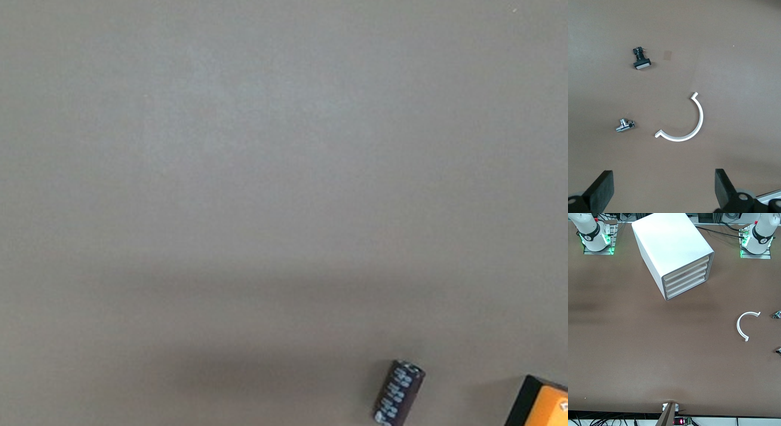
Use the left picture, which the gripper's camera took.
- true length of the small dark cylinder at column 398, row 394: 6.3 cm
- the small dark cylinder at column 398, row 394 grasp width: 3.3 cm
